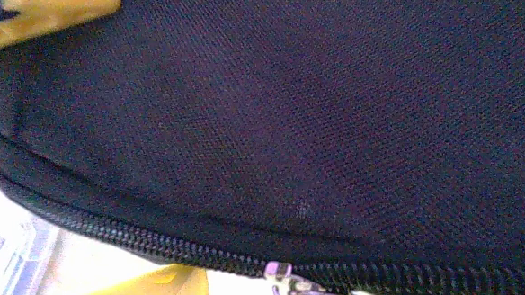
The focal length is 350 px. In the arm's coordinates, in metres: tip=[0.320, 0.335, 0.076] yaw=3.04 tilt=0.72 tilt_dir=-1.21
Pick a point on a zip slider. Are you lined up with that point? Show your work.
Zip slider: pixel (291, 288)
Spot straight below the gripper: (294, 272)
Offset right in the image ~ 0.005 m
Offset up in the image ~ 0.000 m
Image right, in the arm's axes = (cos(yaw), sin(yaw)) = (cos(3.04), sin(3.04)) = (-0.995, 0.101)
Image up, in the arm's axes = (-sin(yaw), cos(yaw)) = (-0.101, -0.995)
Move = offset right * image right + offset up * image up = 0.005 * (-0.995, 0.101) + 0.000 * (-0.101, -0.995) = (-0.005, 0.001) m
Target = tip + move = (0.320, 0.335) + (-0.005, 0.001) = (0.315, 0.336) m
Distance to move = sqrt((-0.005)**2 + 0.001**2) = 0.005 m
Lined up (within 0.02 m)? 0.005 < 0.02, so yes
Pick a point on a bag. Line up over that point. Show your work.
Bag: pixel (332, 98)
Spot straight below the gripper: (294, 272)
Offset right in the image ~ 0.012 m
Offset up in the image ~ 0.048 m
Image right, in the arm's axes = (cos(yaw), sin(yaw)) = (cos(3.04), sin(3.04)) = (-0.995, 0.101)
Image up, in the arm's axes = (-sin(yaw), cos(yaw)) = (-0.101, -0.995)
Move = offset right * image right + offset up * image up = 0.012 * (-0.995, 0.101) + 0.048 * (-0.101, -0.995) = (-0.017, -0.047) m
Target = tip + move = (0.320, 0.335) + (-0.017, -0.047) = (0.303, 0.288) m
Distance to move = sqrt((-0.017)**2 + (-0.047)**2) = 0.050 m
Already lined up (within 0.02 m)? 0.050 >= 0.02, so no
